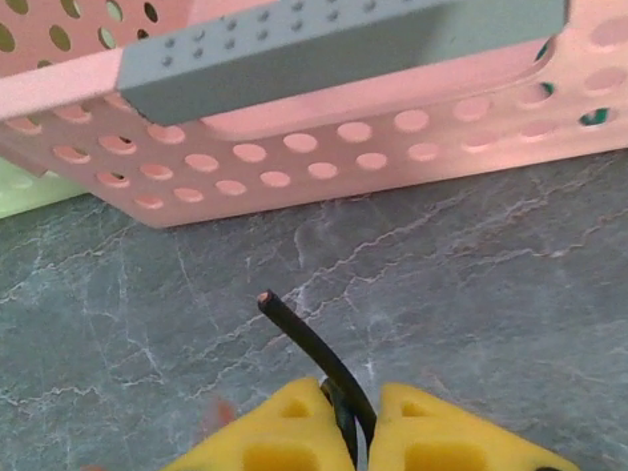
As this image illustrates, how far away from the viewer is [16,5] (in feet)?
0.51

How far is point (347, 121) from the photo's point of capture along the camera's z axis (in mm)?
123

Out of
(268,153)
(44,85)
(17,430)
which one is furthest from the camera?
(17,430)

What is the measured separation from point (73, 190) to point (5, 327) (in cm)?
5.6

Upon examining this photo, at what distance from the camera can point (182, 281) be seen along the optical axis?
7.13 inches

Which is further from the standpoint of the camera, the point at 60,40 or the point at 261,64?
the point at 60,40

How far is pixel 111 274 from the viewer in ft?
0.64

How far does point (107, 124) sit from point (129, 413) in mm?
92

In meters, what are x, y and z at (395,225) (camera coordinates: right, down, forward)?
(0.025, -0.003, 0.158)

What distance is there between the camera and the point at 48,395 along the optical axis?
0.18m

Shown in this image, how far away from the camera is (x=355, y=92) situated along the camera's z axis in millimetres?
181

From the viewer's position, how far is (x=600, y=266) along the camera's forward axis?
0.13 meters

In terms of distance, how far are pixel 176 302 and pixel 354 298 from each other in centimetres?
6.3

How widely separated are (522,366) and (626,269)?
0.04 metres

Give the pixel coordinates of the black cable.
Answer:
(308,346)

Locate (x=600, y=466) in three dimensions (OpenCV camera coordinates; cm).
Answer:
(6.5, 5.3, 11.4)

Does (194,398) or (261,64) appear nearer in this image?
(261,64)

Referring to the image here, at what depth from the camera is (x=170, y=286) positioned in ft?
0.60
